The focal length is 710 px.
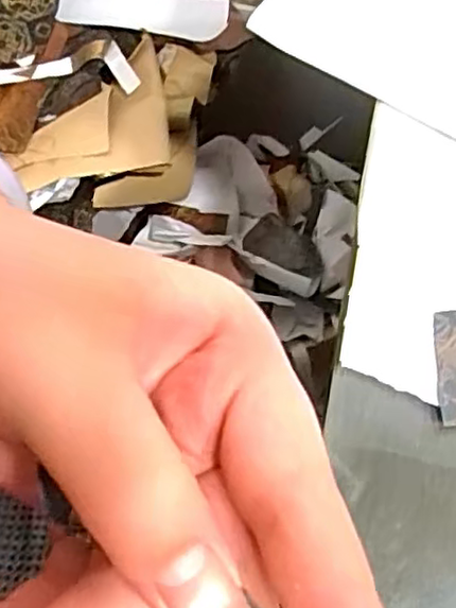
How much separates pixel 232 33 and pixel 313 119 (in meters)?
0.170

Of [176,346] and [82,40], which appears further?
[82,40]

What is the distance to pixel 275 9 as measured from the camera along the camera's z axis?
1.194ft

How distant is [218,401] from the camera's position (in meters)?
0.155

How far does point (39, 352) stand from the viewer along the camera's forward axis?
13.5cm

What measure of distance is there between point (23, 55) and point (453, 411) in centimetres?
66.0

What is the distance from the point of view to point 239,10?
790 millimetres

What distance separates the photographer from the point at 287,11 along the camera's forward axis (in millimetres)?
365

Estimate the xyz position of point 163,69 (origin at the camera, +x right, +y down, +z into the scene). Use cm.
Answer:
(-7.4, -27.0, 79.2)

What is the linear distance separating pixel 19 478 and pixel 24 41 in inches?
27.24

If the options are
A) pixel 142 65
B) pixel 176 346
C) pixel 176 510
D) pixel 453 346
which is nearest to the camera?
pixel 176 510

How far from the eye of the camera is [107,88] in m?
0.744

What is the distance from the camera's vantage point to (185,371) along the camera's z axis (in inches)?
6.31

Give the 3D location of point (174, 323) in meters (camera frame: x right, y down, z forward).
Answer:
(-0.012, 0.004, 0.160)

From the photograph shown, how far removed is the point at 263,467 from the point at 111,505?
0.030 meters

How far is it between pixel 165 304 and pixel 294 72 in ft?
2.333

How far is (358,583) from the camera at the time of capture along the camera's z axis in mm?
127

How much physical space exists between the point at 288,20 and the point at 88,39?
0.481 metres

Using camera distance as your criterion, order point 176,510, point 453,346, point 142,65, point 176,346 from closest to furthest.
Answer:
point 176,510 → point 176,346 → point 453,346 → point 142,65

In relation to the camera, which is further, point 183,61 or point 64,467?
point 183,61

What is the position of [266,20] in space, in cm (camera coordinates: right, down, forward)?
(2.1, -15.1, 36.4)

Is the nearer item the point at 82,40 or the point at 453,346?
the point at 453,346

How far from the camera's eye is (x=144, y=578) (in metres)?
0.131
